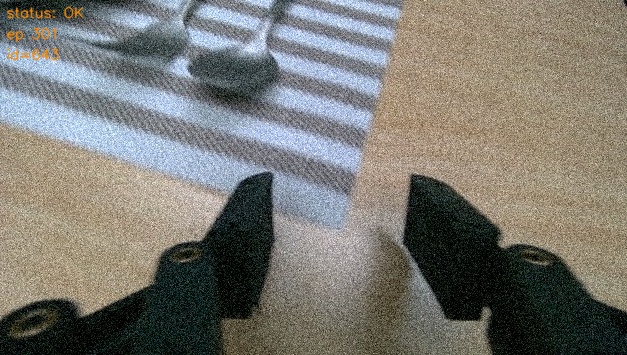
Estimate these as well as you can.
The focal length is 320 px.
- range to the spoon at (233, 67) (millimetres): 149
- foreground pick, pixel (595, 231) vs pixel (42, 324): pixel (42, 324)
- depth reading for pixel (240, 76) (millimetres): 146
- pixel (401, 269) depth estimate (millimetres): 109
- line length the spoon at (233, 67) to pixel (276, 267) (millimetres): 95
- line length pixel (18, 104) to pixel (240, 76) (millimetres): 89
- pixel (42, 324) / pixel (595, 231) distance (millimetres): 171
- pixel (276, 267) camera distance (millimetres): 106
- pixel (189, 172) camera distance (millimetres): 120
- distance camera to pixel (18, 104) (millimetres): 129
